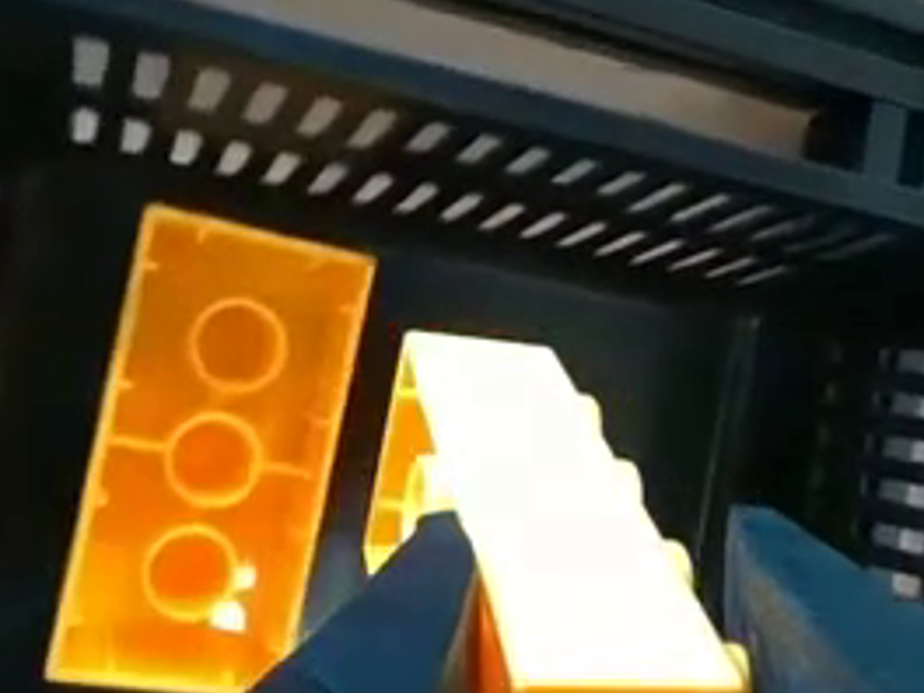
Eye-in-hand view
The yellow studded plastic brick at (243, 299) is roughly 3 cm across.
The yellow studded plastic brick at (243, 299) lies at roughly 16 cm from the camera.
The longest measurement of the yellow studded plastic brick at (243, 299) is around 6 cm.
